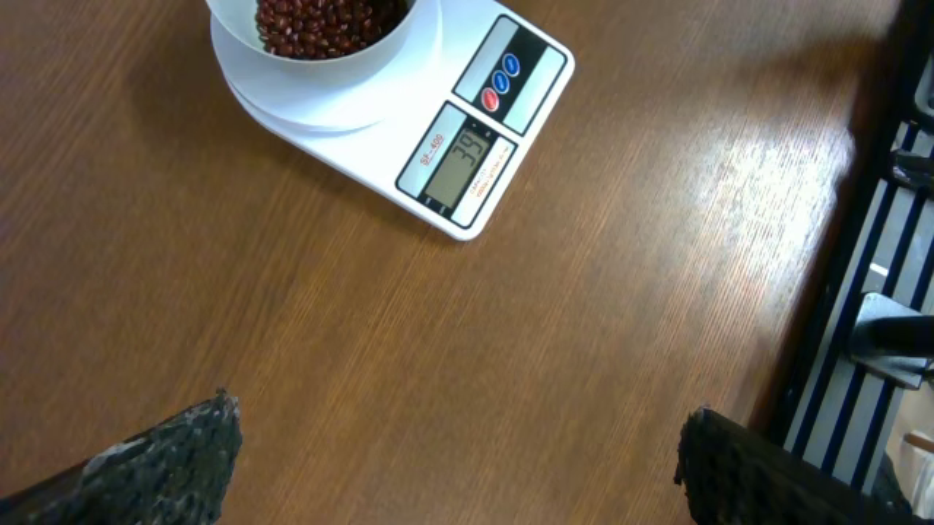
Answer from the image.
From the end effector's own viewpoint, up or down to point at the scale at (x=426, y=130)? up
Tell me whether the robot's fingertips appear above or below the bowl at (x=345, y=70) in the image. below
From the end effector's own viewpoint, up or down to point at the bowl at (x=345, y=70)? up
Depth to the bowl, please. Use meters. 0.258
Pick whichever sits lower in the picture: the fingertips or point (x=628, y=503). point (x=628, y=503)
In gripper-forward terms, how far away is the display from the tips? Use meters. 0.231
